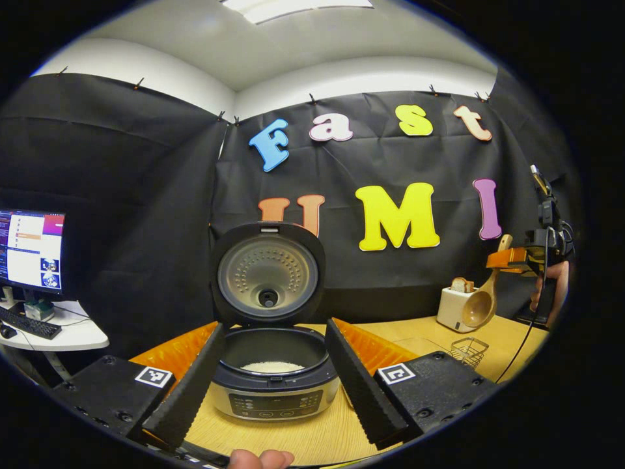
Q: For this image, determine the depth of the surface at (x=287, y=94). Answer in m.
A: It's 1.421 m away.
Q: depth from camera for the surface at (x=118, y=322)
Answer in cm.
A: Maybe 48.4 cm.
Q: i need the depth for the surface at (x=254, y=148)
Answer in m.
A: Depth: 1.063 m.
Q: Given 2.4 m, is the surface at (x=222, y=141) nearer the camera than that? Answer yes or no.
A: Yes.
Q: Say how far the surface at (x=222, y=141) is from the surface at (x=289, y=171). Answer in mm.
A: They're about 544 mm apart.
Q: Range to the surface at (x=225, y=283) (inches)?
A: Its depth is about 14.3 in.
